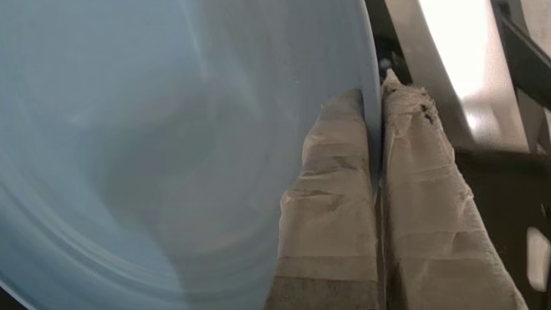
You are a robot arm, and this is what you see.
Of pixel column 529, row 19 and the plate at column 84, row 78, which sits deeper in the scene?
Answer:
Pixel column 529, row 19, I'd say.
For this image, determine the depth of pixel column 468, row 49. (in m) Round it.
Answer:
About 0.47 m from the camera.
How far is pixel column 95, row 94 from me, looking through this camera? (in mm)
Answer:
Looks like 205 mm.
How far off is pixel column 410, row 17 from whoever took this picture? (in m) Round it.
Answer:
Somewhere near 0.48 m.
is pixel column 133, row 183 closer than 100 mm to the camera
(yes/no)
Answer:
no
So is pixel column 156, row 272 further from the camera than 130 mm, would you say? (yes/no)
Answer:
yes
